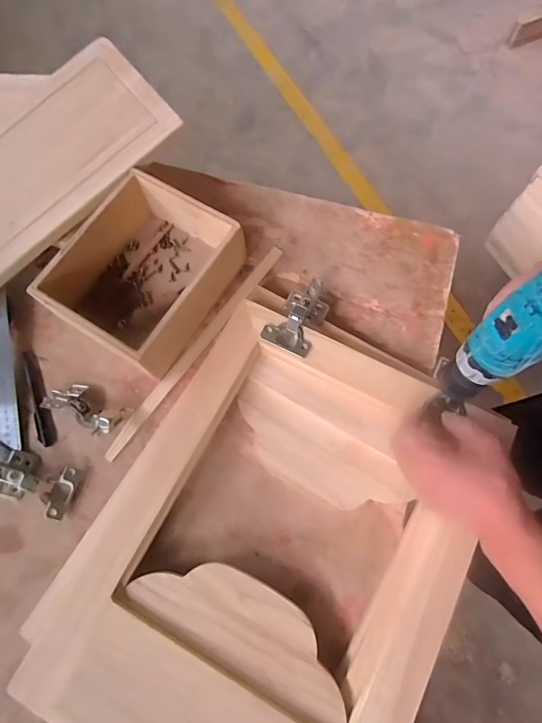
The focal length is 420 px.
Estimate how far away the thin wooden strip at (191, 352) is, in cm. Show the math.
Edge pixels: (278, 249), (105, 458)
Real size ≈ 36.0 cm
Size in pixels = √((278 - 105)² + (458 - 249)²) = 271 px
Depth = focal length · real size / size in pixels = 420 · 36.0 / 271 = 55.8 cm
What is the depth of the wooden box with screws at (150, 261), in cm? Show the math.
Edge pixels: (191, 197), (92, 338)
Real size ≈ 22.3 cm
Size in pixels = √((191 - 92)² + (338 - 197)²) = 172 px
Depth = focal length · real size / size in pixels = 420 · 22.3 / 172 = 54.5 cm
